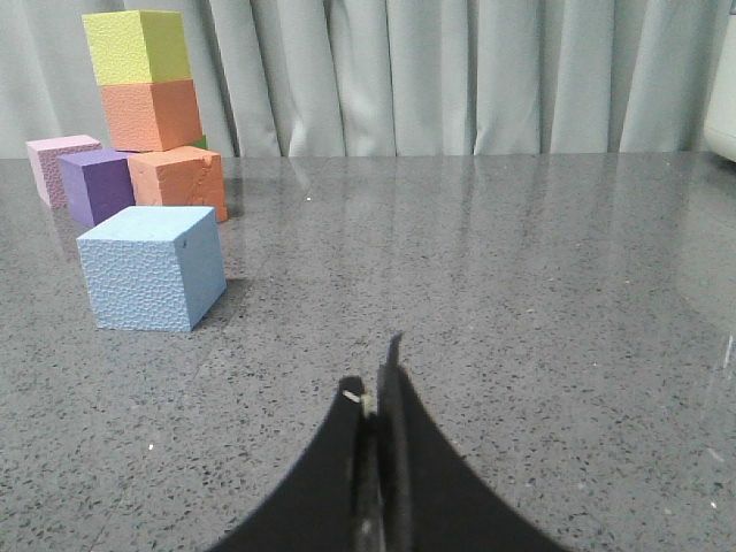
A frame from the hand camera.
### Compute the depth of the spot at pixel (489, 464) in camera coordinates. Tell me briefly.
The camera is 23.4 centimetres from the spot at pixel (489, 464).

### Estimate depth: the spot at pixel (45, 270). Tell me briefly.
43.5 centimetres from the camera.

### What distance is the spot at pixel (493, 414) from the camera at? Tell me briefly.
About 26.3 centimetres from the camera.

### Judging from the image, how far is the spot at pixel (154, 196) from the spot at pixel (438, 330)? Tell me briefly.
approx 29.1 centimetres

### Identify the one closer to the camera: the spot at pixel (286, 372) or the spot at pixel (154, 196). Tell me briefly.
The spot at pixel (286, 372), it seems.

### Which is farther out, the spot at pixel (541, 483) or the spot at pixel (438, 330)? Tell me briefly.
I'd go with the spot at pixel (438, 330).

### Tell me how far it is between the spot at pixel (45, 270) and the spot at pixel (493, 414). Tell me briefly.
Approximately 35.4 centimetres.

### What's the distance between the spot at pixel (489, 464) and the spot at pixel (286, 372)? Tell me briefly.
About 11.6 centimetres, straight-line.

